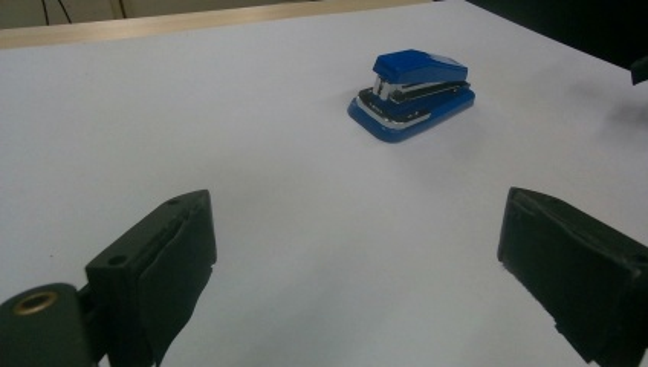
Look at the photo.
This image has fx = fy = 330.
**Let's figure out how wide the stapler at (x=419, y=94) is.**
I'd put it at 0.070 meters.

